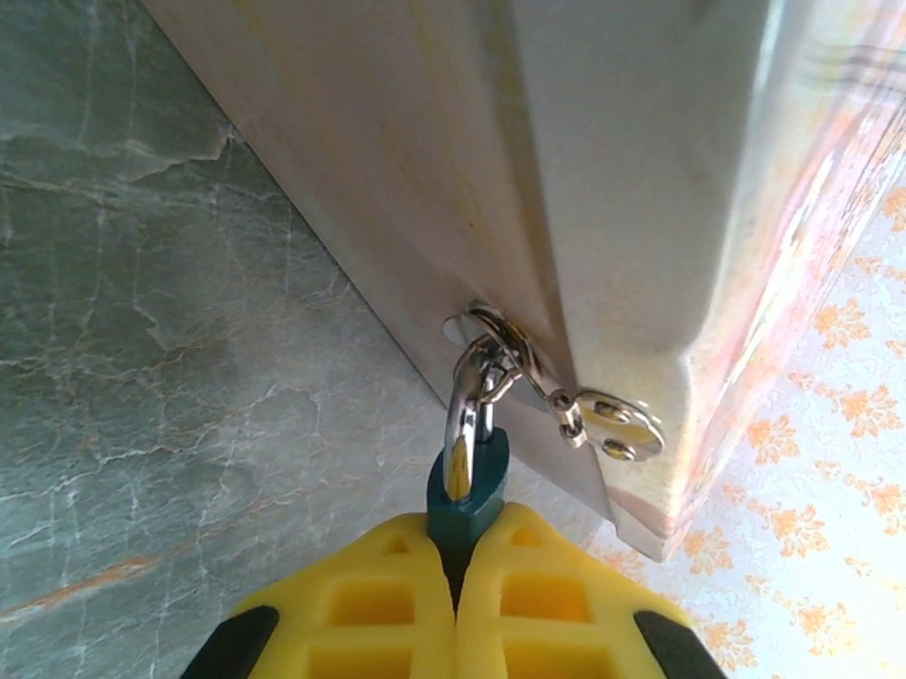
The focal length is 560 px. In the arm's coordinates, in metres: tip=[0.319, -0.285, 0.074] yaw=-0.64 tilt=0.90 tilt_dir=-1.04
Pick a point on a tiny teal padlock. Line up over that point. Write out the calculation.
Tiny teal padlock: at (467, 498)
Spot straight below the gripper: (242, 376)
Error right in the image ≈ 0.000 m
Error up in the image ≈ 0.018 m, after correcting for the viewing angle (in raw pixels, the point is below the landing spot)
Image right, in the arm's axes = (cos(yaw), sin(yaw)) = (cos(-0.64), sin(-0.64)) = (0.802, -0.597)
Image up, in the arm's axes = (-sin(yaw), cos(yaw)) = (0.597, 0.802)
Move = error right × image right + error up × image up = 0.000 × (0.802, -0.597) + 0.018 × (0.597, 0.802) = (0.011, 0.014) m
Goal = tip + move = (0.319, -0.285) + (0.011, 0.014) = (0.330, -0.271) m
Distance to move = √(0.011² + 0.014²) = 0.018 m
Lined up to begin with (within 0.02 m)? 0.018 < 0.02, so yes
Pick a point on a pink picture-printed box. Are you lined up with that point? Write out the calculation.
Pink picture-printed box: at (651, 198)
Spot straight below the gripper: (242, 376)
Error right in the image ≈ 0.012 m
Error up in the image ≈ 0.065 m
Image right, in the arm's axes = (cos(yaw), sin(yaw)) = (cos(-0.64), sin(-0.64)) = (0.802, -0.597)
Image up, in the arm's axes = (-sin(yaw), cos(yaw)) = (0.597, 0.802)
Move = error right × image right + error up × image up = 0.012 × (0.802, -0.597) + 0.065 × (0.597, 0.802) = (0.048, 0.045) m
Goal = tip + move = (0.319, -0.285) + (0.048, 0.045) = (0.367, -0.240) m
Distance to move = √(0.048² + 0.045²) = 0.066 m
Lined up (within 0.02 m)? 0.066 ≥ 0.02, so no
